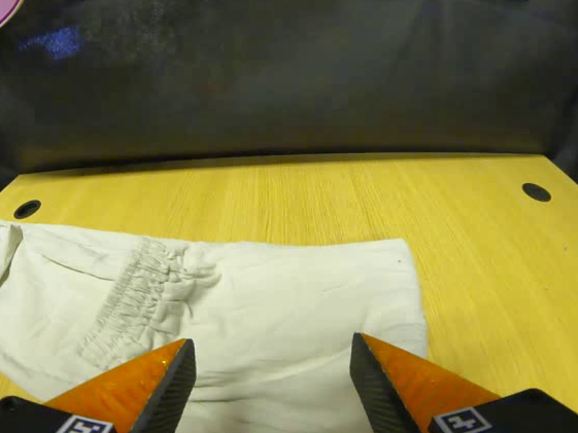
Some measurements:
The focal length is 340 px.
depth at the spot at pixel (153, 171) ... 52.6 centimetres.
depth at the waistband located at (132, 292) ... 25.1 centimetres.
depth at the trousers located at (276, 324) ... 26.8 centimetres.
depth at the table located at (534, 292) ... 29.4 centimetres.
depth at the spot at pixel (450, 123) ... 47.1 centimetres.
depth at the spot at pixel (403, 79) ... 41.8 centimetres.
